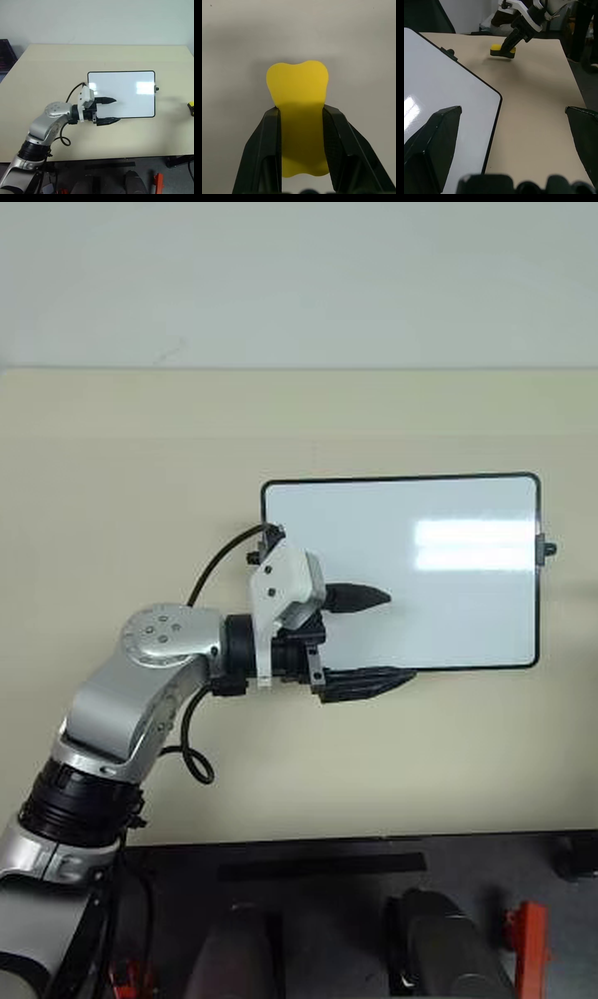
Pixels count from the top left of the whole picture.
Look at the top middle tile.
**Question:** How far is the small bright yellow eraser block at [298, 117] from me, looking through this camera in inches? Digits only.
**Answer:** 3.5

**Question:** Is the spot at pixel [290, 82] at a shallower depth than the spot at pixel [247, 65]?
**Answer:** Yes

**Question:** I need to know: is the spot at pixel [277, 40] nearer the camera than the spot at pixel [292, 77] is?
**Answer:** No

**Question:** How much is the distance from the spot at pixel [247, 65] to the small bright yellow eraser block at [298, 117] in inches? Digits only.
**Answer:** 2.5

